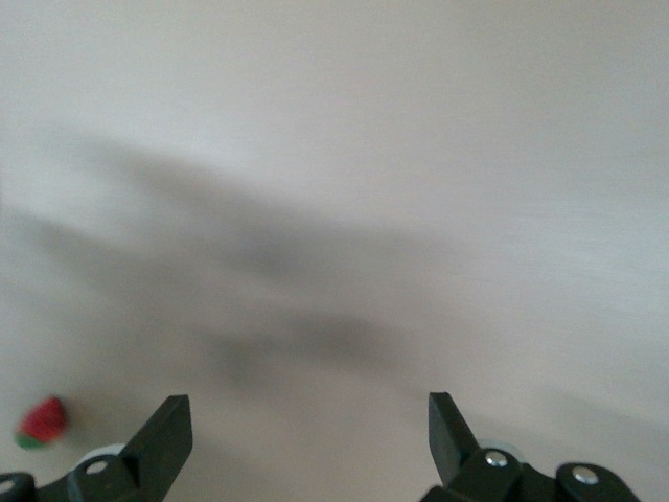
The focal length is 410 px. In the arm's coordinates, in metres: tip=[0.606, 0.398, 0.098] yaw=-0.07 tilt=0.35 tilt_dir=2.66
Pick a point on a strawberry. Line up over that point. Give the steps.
Strawberry: pixel (42, 420)
Where the gripper would land: (368, 349)
Gap right in the picture ≈ -0.262 m
Gap up in the picture ≈ -0.068 m
Picture right, in the arm's axes = (cos(yaw), sin(yaw)) = (cos(-0.07), sin(-0.07)) = (0.998, -0.070)
Picture up, in the arm's axes = (-sin(yaw), cos(yaw)) = (0.070, 0.998)
Move = gap right * picture right + gap up * picture up = -0.262 * (0.998, -0.070) + (-0.068) * (0.070, 0.998) = (-0.266, -0.050) m
Goal = tip + move = (0.606, 0.398) + (-0.266, -0.050) = (0.340, 0.348) m
Distance to move = sqrt((-0.266)^2 + (-0.050)^2) = 0.271 m
Lined up already (within 0.02 m)? 0.271 >= 0.02, so no
